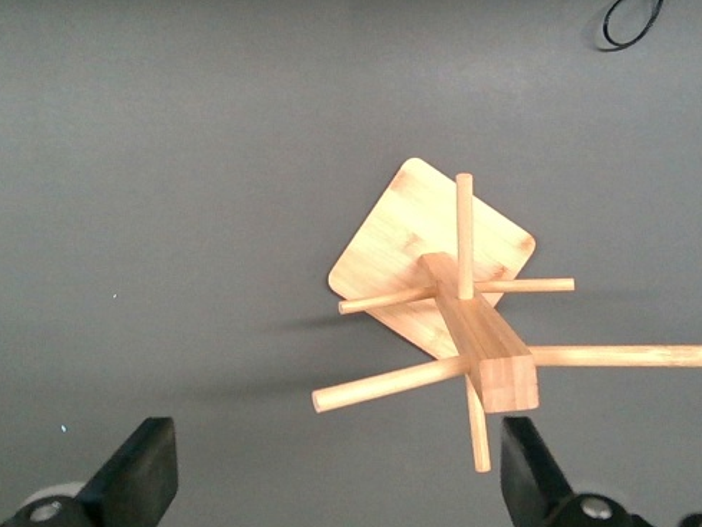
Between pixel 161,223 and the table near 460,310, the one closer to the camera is the table near 460,310.
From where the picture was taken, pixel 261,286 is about 59.4cm away.
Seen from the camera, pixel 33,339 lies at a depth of 61.0cm.
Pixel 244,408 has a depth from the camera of 61.3cm.
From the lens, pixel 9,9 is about 56.2cm away.
